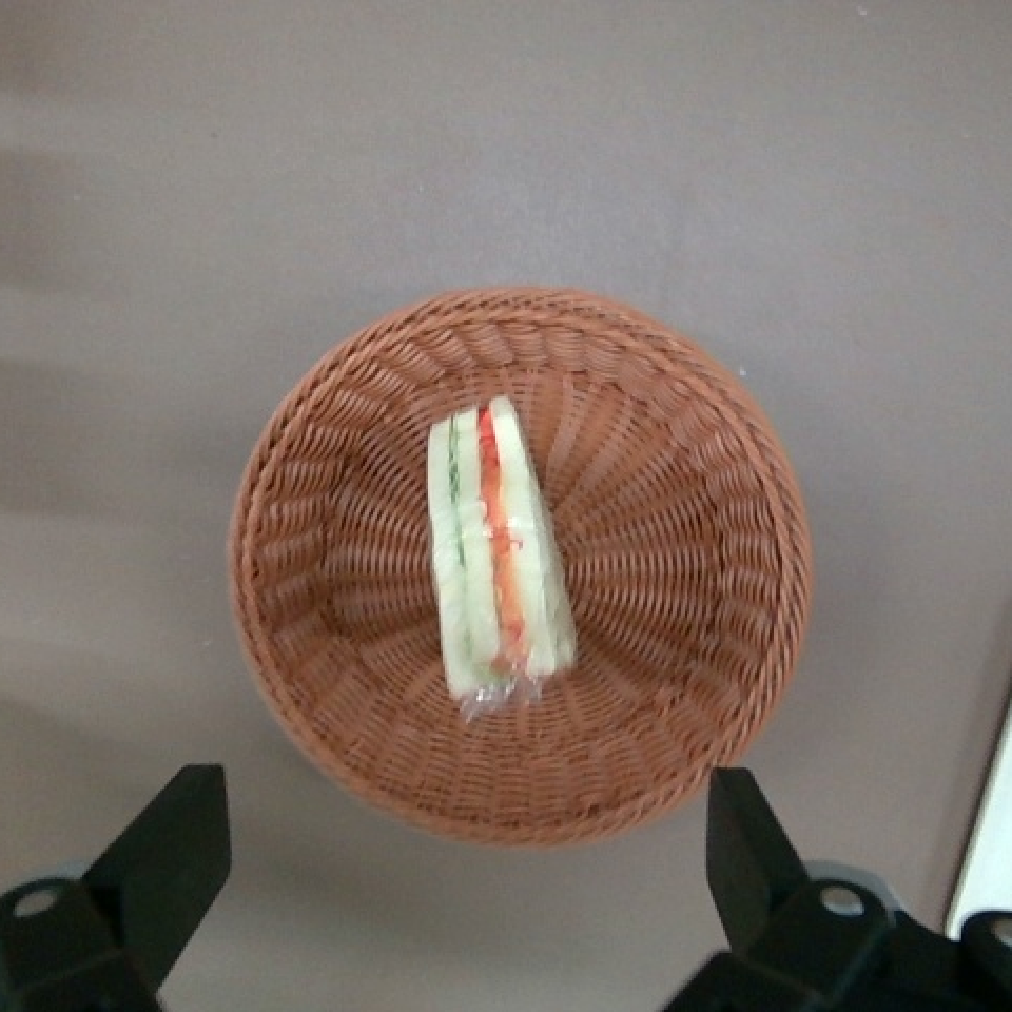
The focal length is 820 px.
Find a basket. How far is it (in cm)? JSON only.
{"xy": [671, 496], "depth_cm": 44.1}
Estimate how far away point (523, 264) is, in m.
0.432
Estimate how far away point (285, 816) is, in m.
0.507
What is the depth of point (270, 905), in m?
0.521
